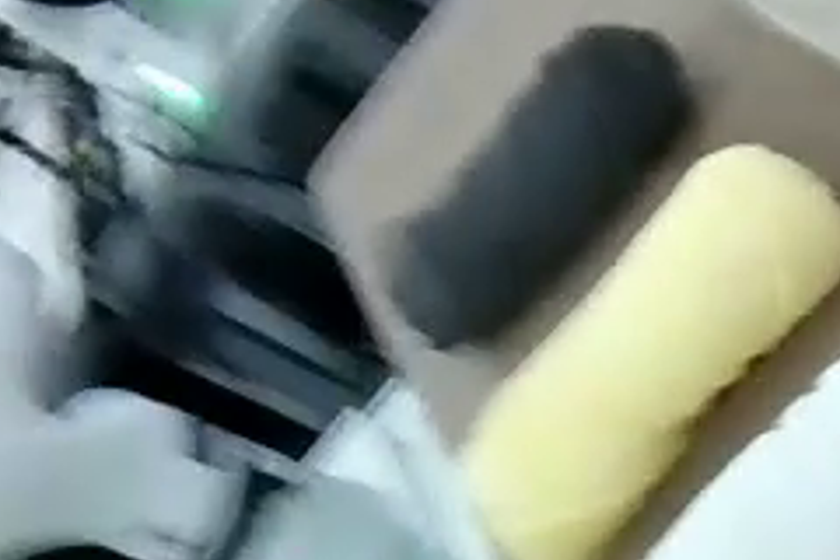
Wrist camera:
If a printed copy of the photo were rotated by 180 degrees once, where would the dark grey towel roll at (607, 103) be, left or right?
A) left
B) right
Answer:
A
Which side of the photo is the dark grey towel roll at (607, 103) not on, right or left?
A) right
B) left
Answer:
B
